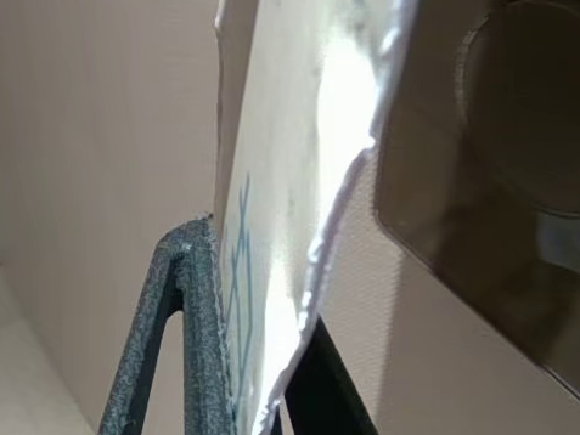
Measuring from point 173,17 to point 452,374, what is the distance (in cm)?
14.2

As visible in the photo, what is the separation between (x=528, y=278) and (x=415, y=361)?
83 millimetres

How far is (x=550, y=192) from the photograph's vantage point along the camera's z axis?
0.136 meters

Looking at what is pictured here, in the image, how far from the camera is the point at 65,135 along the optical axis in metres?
0.453

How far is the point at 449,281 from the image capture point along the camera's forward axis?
0.169 metres

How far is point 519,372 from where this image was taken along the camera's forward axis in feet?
0.618

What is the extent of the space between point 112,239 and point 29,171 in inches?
7.42

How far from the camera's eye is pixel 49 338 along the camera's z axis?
1.026m

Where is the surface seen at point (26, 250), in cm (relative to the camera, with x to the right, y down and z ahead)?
(-29.7, 3.6, 84.9)

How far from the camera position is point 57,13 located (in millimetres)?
366

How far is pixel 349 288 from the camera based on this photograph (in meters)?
0.242

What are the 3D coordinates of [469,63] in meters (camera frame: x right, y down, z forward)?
(0.029, -0.025, 0.140)

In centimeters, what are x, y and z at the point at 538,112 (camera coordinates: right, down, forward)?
(3.7, -1.6, 13.1)

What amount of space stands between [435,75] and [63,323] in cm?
75.2

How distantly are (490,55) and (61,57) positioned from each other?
30.3 cm

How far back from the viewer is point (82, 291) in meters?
0.634

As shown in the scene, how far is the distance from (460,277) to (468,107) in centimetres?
3.8

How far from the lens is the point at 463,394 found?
21.2 cm
